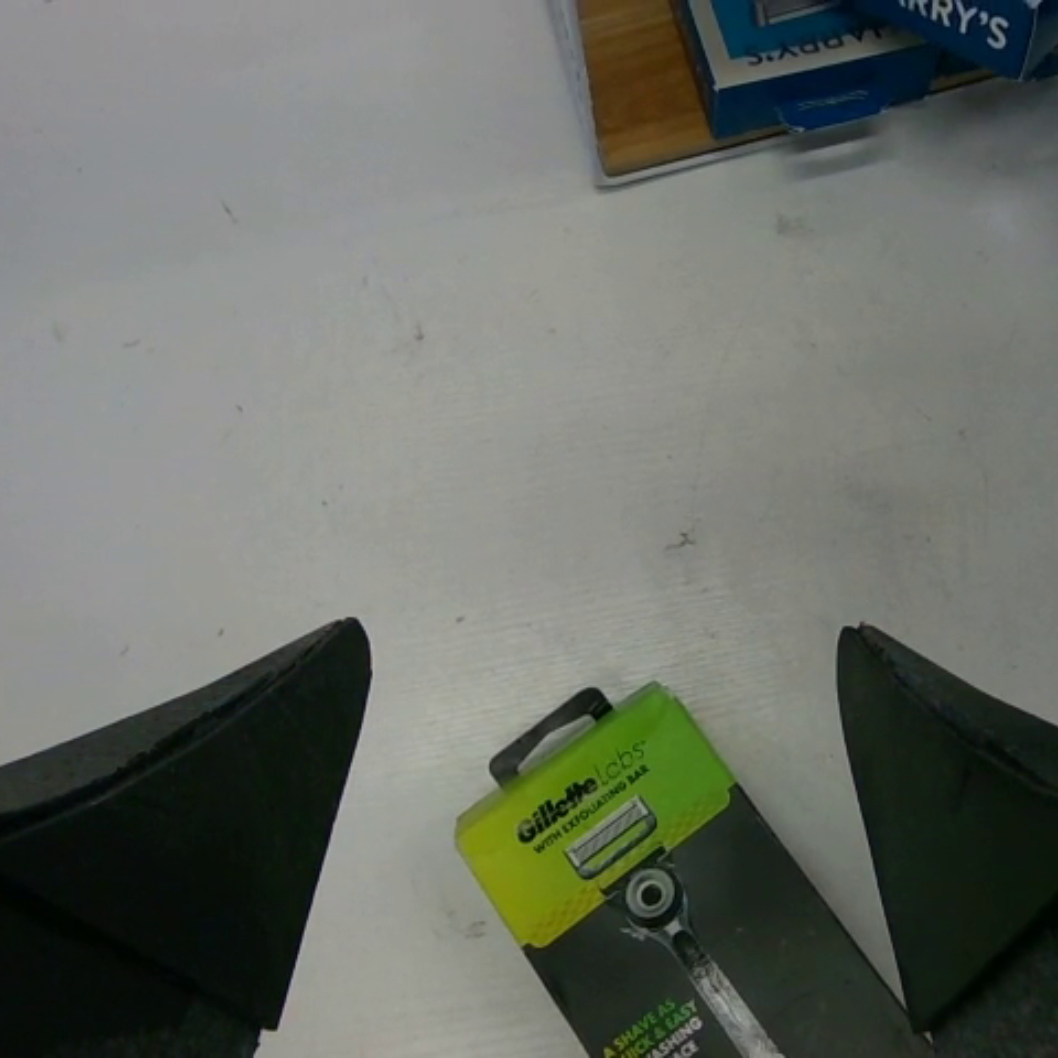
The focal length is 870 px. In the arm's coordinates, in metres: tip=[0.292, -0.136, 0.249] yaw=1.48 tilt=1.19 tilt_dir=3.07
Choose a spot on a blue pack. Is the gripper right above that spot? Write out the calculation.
Blue pack: at (1003, 38)
Going straight down, the gripper lands at: (652, 729)
Error right in the image ≈ 0.145 m
Error up in the image ≈ 0.273 m
Image right, in the arm's axes = (cos(yaw), sin(yaw)) = (cos(1.48), sin(1.48)) = (0.091, 0.996)
Image up, in the arm's axes = (-sin(yaw), cos(yaw)) = (-0.996, 0.091)
Move = error right * image right + error up * image up = 0.145 * (0.091, 0.996) + 0.273 * (-0.996, 0.091) = (-0.259, 0.169) m
Goal = tip + move = (0.292, -0.136) + (-0.259, 0.169) = (0.033, 0.033) m
Distance to move = sqrt((-0.259)^2 + 0.169^2) = 0.309 m
Lined up (within 0.02 m)? 0.309 >= 0.02, so no
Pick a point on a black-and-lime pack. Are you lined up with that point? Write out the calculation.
Black-and-lime pack: at (671, 926)
Going straight down, the gripper lands at: (652, 729)
Error right in the image ≈ 0.007 m
Error up in the image ≈ -0.069 m
Image right, in the arm's axes = (cos(yaw), sin(yaw)) = (cos(1.48), sin(1.48)) = (0.091, 0.996)
Image up, in the arm's axes = (-sin(yaw), cos(yaw)) = (-0.996, 0.091)
Move = error right * image right + error up * image up = 0.007 * (0.091, 0.996) + (-0.069) * (-0.996, 0.091) = (0.069, 0.001) m
Goal = tip + move = (0.292, -0.136) + (0.069, 0.001) = (0.361, -0.135) m
Distance to move = sqrt(0.069^2 + 0.001^2) = 0.069 m
Lined up (within 0.02 m)? 0.069 >= 0.02, so no
